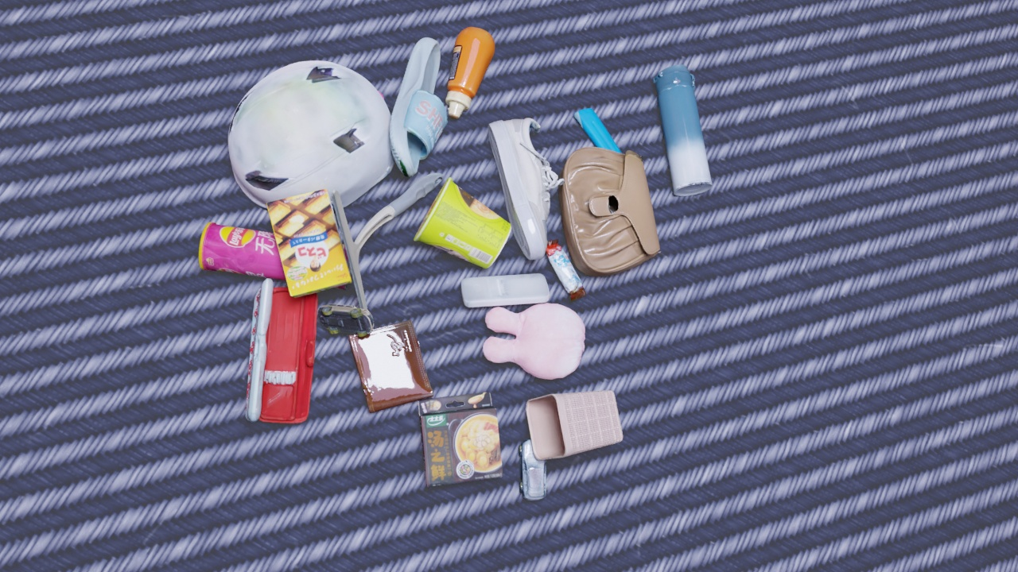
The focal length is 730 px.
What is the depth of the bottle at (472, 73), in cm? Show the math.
Edges: (479, 27), (454, 119)
Actual size across the view ≈ 15.6 cm
Size in pixels = √((479 - 454)² + (119 - 27)²) = 95 px
Depth = focal length · actual size / size in pixels = 730 · 15.6 / 95 = 119.9 cm
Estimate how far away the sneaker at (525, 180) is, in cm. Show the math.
Edges: (506, 120), (541, 258)
Actual size across the view ≈ 22.7 cm
Size in pixels = √((541 - 506)² + (258 - 120)²) = 142 px
Depth = focal length · actual size / size in pixels = 730 · 22.7 / 142 = 116.7 cm
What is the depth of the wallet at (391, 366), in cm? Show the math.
Edges: (379, 327), (401, 404)
Actual size across the view ≈ 12.1 cm
Size in pixels = √((401 - 379)² + (404 - 327)²) = 80 px
Depth = focal length · actual size / size in pixels = 730 · 12.1 / 80 = 110.4 cm
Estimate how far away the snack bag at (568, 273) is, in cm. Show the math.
Edges: (550, 241), (579, 298)
Actual size across the view ≈ 10.2 cm
Size in pixels = √((579 - 550)² + (298 - 241)²) = 64 px
Depth = focal length · actual size / size in pixels = 730 · 10.2 / 64 = 116.3 cm
